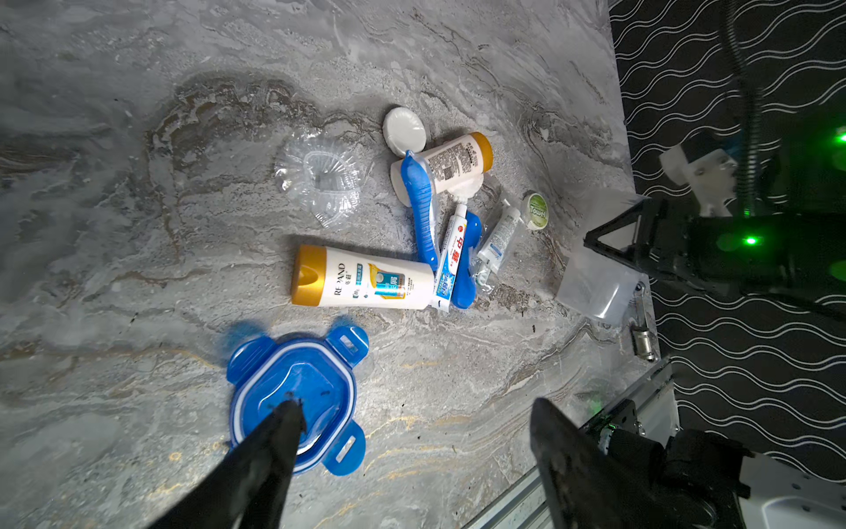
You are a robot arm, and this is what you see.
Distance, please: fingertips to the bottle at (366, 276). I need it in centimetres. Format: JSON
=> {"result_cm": 15.0}
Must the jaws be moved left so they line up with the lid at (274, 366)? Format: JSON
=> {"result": true}
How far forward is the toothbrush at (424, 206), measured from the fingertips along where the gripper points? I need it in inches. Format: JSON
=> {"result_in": 7.5}
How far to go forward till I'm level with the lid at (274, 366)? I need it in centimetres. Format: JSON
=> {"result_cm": 8.9}
